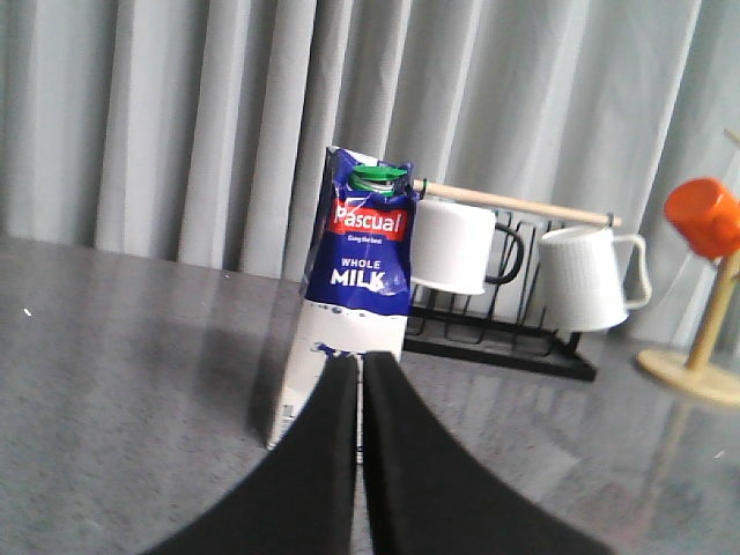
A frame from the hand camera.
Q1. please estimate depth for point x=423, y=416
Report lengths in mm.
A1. 89 millimeters

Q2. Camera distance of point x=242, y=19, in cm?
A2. 69.9 centimeters

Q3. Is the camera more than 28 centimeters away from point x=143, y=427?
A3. yes

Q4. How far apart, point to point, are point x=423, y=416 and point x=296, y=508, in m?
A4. 0.029 meters

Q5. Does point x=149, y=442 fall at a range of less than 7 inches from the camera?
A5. no

